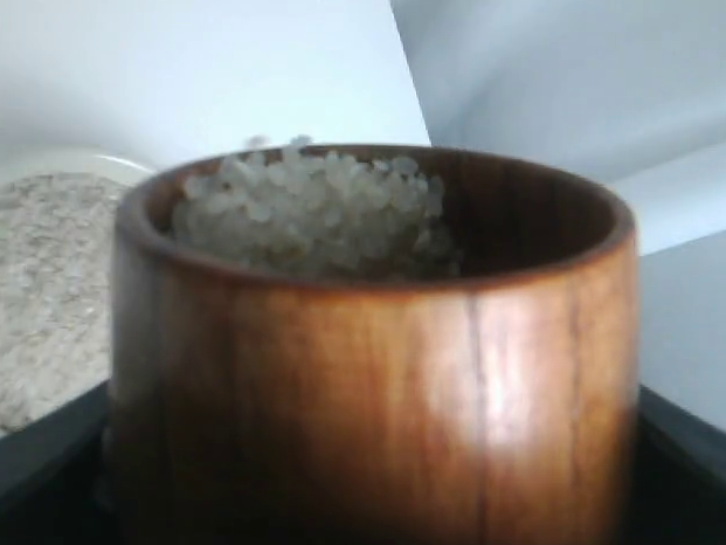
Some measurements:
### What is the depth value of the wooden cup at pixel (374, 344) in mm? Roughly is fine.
59mm

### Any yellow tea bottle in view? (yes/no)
no

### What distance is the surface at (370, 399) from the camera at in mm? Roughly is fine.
61mm

